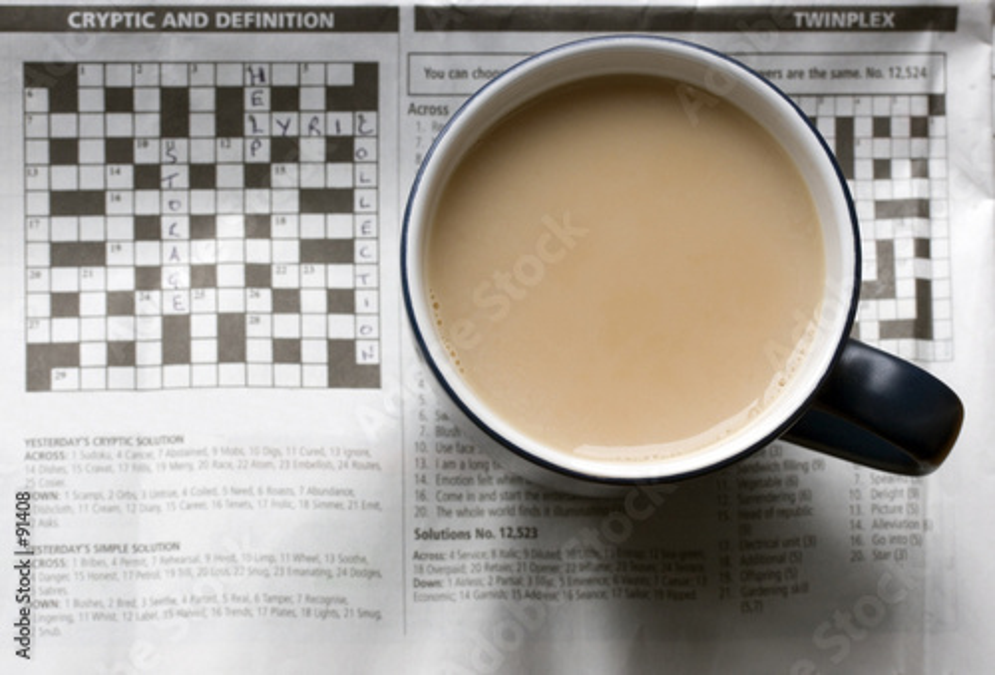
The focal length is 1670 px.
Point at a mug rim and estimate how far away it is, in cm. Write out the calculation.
Pixel: (659, 464)
Edge pixels: (603, 484), (643, 38)
Size in pixels = √((643 − 603)² + (484 − 38)²) = 448 px
True size ≈ 9.2 cm
Distance = focal length × true size ÷ size in pixels = 1670 × 9.2 ÷ 448 = 34.3 cm
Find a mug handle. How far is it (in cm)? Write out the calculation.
Pixel: (880, 415)
Edge pixels: (812, 403), (960, 427)
Size in pixels = √((960 − 812)² + (427 − 403)²) = 150 px
True size ≈ 3.1 cm
Distance = focal length × true size ÷ size in pixels = 1670 × 3.1 ÷ 150 = 34.5 cm
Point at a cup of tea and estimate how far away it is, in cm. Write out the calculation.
Pixel: (649, 275)
Edge pixels: (430, 152), (948, 447)
Size in pixels = √((948 − 430)² + (447 − 152)²) = 596 px
True size ≈ 12.5 cm
Distance = focal length × true size ÷ size in pixels = 1670 × 12.5 ÷ 596 = 35.0 cm
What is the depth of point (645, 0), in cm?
40.5
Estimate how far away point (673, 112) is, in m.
0.358
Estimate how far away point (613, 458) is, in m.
0.350
